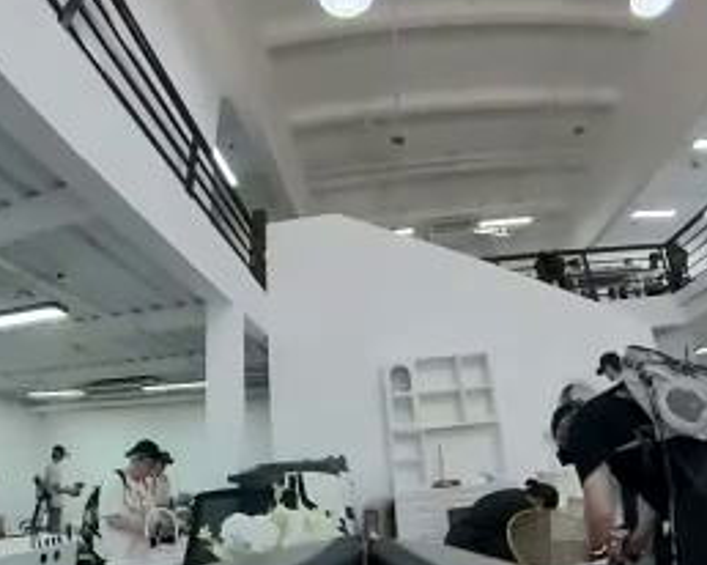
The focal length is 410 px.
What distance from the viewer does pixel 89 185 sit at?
73.58 inches

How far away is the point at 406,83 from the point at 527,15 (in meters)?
2.15

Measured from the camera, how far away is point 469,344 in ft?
13.25

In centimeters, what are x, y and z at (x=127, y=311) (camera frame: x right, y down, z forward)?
(-240.4, 26.4, 410.6)

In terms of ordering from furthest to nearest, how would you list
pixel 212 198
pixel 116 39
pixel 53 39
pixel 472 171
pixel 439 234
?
pixel 439 234, pixel 472 171, pixel 212 198, pixel 116 39, pixel 53 39

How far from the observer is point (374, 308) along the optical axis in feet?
14.10

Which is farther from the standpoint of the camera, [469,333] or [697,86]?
[697,86]

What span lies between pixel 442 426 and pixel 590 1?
638.3 centimetres

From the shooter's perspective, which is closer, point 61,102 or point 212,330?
point 61,102

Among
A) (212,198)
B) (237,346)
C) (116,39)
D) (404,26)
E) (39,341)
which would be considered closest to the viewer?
(116,39)

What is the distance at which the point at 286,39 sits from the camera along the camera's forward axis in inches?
219.87

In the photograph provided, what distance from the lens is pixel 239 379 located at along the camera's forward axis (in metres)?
3.25

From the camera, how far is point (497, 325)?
4.11 meters

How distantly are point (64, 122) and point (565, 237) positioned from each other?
1057.9 cm

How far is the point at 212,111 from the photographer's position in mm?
4339

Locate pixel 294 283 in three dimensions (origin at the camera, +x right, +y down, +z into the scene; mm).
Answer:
(-651, 10, 4557)

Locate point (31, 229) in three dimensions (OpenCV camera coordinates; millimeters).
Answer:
(-1954, -373, 2187)

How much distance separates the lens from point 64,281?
328.2 cm

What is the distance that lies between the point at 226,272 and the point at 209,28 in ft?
8.58

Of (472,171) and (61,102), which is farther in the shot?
(472,171)

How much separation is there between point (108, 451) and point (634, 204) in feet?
36.18

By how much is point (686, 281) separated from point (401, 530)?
658.5 cm

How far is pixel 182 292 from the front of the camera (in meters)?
3.87
